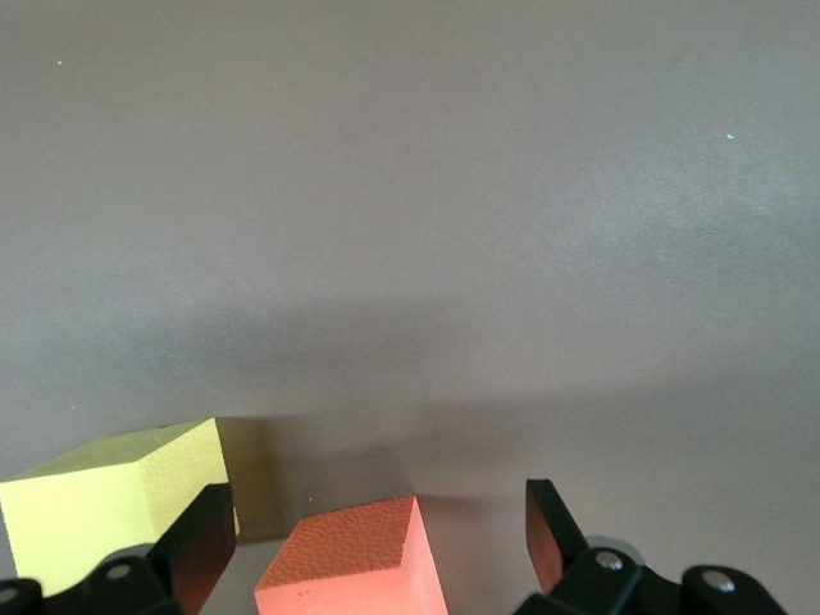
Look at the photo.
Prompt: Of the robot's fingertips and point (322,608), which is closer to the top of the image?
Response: the robot's fingertips

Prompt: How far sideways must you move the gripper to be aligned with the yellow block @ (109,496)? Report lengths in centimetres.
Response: 10.6 left

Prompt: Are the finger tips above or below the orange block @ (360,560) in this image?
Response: above

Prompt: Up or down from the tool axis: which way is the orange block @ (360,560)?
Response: down

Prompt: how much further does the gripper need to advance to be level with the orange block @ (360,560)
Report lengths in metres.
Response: 0.027

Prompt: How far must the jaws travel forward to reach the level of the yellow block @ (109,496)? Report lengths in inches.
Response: 1.0

